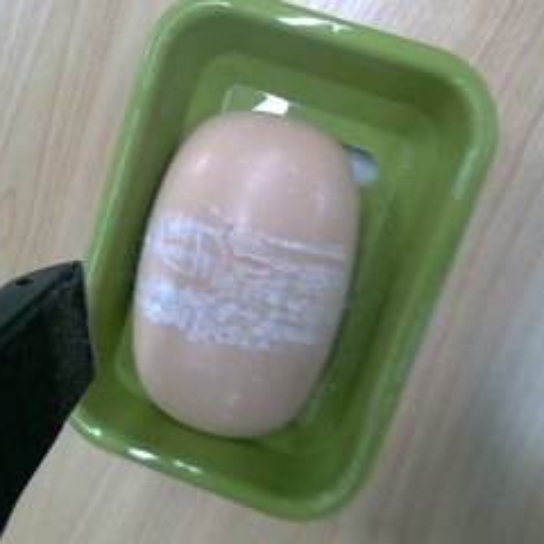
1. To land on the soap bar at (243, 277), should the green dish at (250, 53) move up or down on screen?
Down.
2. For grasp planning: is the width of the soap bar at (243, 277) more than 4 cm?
Yes.
